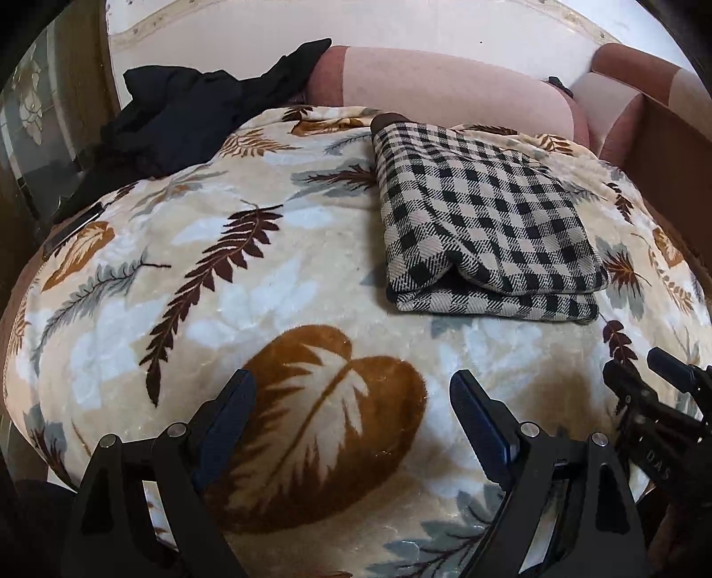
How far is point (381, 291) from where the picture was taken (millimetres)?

204 millimeters

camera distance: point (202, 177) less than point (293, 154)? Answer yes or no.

yes

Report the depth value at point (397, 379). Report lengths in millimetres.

158 millimeters

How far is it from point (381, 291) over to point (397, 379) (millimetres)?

70 millimeters

